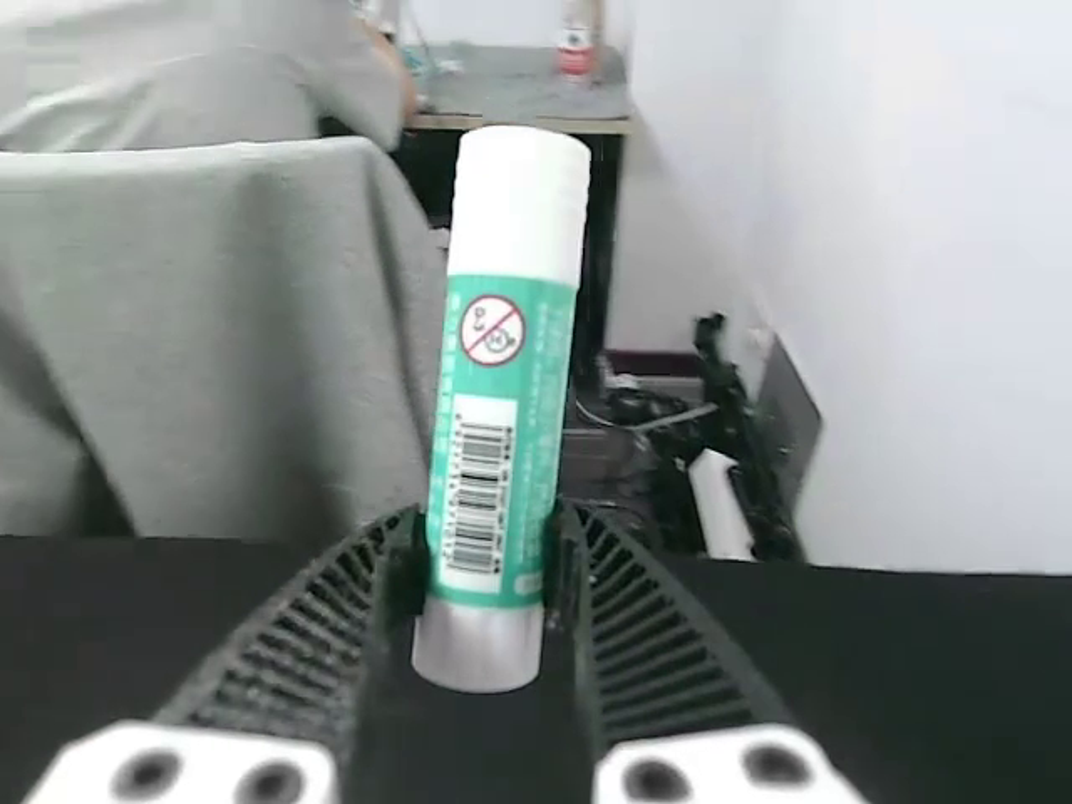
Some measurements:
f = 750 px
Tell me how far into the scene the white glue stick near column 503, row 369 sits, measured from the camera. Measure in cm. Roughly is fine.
~13 centimeters
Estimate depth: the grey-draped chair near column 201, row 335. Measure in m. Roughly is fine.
~0.57 meters
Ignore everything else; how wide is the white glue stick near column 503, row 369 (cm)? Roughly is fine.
~2 centimeters
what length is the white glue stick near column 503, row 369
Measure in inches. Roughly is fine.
~4 inches
